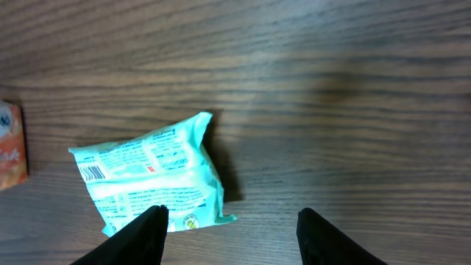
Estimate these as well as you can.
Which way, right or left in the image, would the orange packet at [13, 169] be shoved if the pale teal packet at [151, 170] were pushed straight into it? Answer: left
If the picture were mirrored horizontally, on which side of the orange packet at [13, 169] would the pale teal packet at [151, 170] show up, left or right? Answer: left
